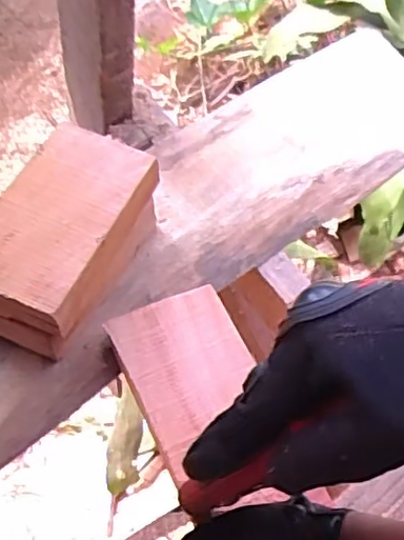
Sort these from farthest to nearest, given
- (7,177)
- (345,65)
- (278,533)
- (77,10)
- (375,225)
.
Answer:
(7,177) → (375,225) → (345,65) → (77,10) → (278,533)

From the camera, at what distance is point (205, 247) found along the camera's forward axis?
0.590 meters

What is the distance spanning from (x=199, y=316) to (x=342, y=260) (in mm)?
941

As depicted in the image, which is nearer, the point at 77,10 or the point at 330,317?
the point at 330,317

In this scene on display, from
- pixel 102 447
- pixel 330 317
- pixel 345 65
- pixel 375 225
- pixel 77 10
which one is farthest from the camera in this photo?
pixel 102 447

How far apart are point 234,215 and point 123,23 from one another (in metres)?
0.185

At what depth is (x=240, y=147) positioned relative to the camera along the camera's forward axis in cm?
65.1

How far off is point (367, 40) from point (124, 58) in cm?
30.6

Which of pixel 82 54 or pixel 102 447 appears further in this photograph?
pixel 102 447

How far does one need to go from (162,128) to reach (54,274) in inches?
10.77

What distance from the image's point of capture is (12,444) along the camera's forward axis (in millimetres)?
498

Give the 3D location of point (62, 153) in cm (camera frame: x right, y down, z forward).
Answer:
(-10.9, -9.1, 52.8)

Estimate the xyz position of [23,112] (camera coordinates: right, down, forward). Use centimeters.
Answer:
(-63.5, -55.9, 242.4)

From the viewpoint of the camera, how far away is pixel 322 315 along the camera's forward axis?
0.915 ft

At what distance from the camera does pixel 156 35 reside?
243.6 cm

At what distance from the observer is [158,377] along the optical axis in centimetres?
48.3

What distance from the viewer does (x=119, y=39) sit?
588mm

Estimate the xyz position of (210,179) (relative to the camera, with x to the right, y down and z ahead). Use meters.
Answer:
(0.008, -0.084, 0.623)

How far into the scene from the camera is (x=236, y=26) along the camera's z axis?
2229 mm

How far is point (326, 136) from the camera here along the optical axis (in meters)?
0.673

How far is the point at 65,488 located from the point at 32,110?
1504 mm

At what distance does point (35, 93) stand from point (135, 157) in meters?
2.098

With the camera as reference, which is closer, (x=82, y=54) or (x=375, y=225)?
(x=82, y=54)
